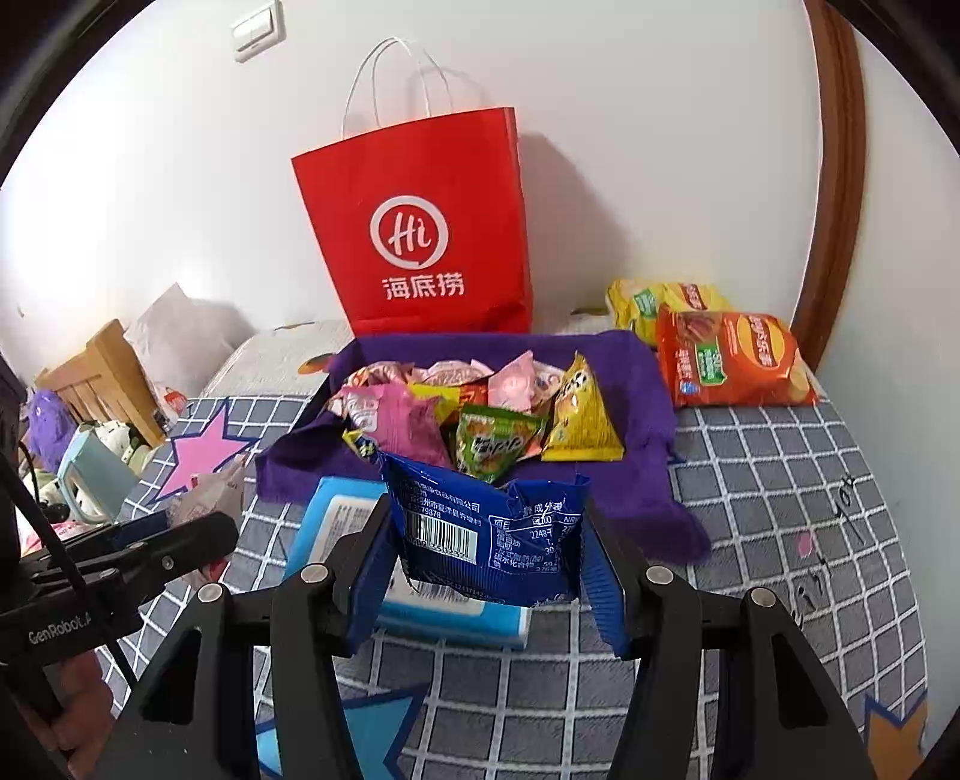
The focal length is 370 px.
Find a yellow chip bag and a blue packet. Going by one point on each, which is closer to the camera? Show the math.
Yellow chip bag: pixel (581, 434), depth ≈ 28.2 cm
Blue packet: pixel (508, 545), depth ≈ 9.8 cm
Comparison: 9.8 < 28.2
Closer to the camera: blue packet
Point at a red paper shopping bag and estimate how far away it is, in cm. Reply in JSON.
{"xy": [414, 209], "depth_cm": 31.7}
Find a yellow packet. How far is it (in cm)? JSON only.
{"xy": [448, 396], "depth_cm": 31.3}
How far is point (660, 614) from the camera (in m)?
0.06
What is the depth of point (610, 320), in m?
0.46
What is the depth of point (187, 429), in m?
0.39
